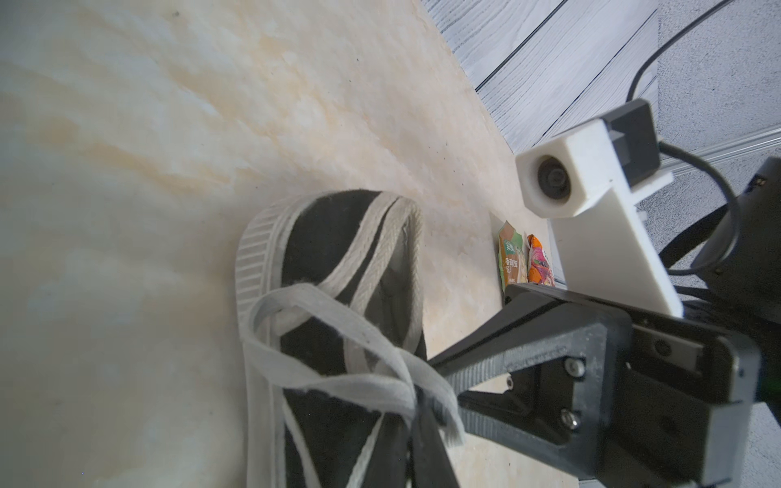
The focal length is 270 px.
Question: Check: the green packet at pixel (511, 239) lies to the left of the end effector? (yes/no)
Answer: No

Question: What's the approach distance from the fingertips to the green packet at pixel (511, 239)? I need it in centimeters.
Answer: About 34 cm

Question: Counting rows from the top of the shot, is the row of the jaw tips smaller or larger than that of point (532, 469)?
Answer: Smaller

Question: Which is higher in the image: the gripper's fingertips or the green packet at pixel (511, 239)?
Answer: The green packet at pixel (511, 239)

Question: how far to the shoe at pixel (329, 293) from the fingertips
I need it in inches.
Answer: About 2 in

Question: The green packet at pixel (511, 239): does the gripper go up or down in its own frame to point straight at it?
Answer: Down

